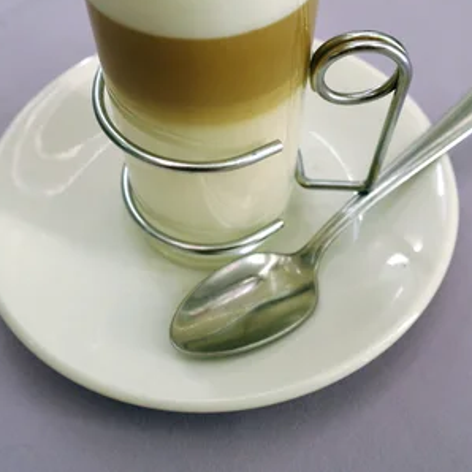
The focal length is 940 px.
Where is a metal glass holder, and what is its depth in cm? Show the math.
Position in the image: (276, 148)
Opposite edges: (127, 205), (412, 75)
Apparent size = sqrt((412 - 127)^2 + (205 - 75)^2) = 313 px
Actual size: about 9.9 cm
Depth = focal length * actual size / apparent size = 940 * 9.9 / 313 = 29.7 cm
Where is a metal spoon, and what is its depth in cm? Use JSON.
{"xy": [293, 276], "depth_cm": 30.8}
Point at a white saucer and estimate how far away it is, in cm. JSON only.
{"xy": [137, 290], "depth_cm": 30.8}
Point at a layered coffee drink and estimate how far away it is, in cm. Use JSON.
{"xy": [203, 19], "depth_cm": 25.6}
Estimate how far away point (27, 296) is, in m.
0.295
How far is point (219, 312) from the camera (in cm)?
29.6
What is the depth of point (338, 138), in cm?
36.3
